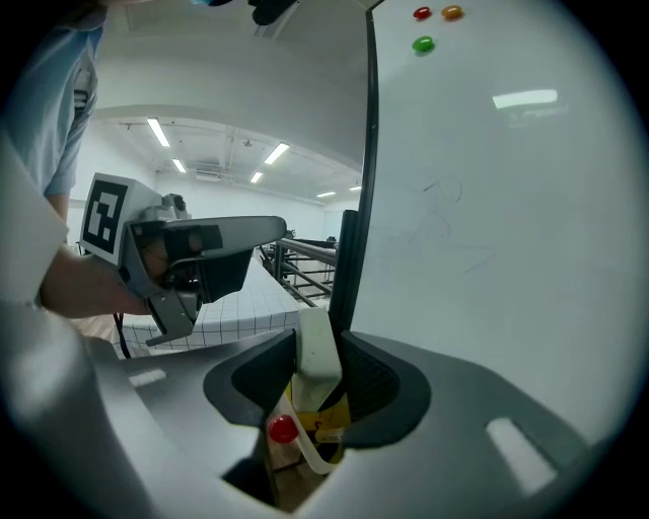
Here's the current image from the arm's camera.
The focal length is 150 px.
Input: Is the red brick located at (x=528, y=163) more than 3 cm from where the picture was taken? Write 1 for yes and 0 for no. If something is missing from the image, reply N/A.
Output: N/A
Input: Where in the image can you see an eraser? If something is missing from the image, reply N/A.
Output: (x=315, y=351)
